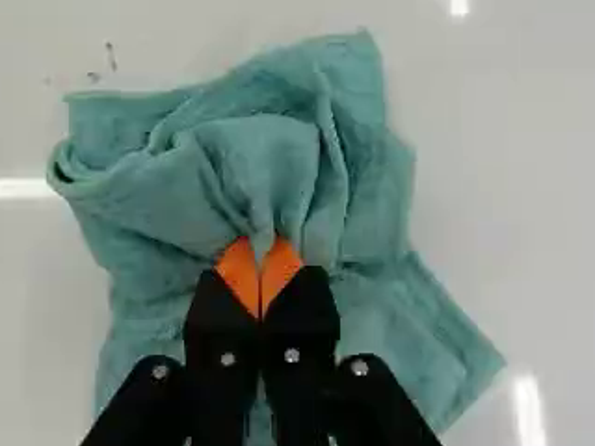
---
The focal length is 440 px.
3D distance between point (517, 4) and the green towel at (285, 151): 7 inches
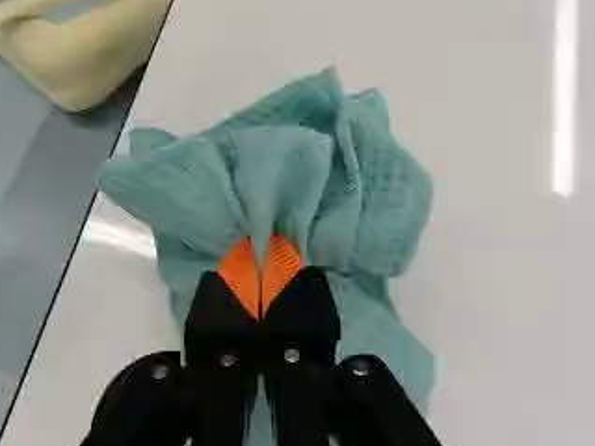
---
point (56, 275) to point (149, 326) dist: 35 inches
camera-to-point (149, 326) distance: 12 inches
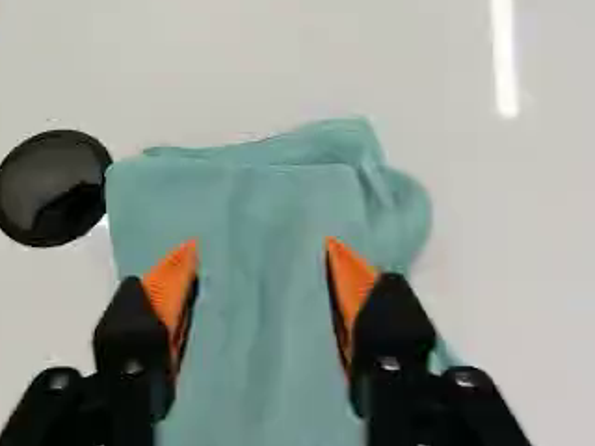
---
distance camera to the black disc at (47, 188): 12 inches
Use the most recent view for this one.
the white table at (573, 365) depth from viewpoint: 12 inches
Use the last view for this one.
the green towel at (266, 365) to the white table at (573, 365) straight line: 8 inches
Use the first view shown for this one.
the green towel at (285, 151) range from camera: 7 inches
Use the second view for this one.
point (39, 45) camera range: 38 inches
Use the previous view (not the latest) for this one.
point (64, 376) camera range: 11 inches
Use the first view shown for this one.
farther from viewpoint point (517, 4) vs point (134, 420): point (517, 4)
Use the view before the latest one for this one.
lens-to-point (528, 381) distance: 12 inches
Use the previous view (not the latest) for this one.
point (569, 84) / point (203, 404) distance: 15 inches
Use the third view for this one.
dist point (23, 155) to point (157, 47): 5 inches
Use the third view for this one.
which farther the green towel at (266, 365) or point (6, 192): point (6, 192)
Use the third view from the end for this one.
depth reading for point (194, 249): 7 inches
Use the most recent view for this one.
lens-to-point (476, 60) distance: 14 inches
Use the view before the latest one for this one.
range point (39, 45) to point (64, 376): 38 inches
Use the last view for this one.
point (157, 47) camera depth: 13 inches
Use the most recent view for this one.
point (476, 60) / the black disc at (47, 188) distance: 14 inches
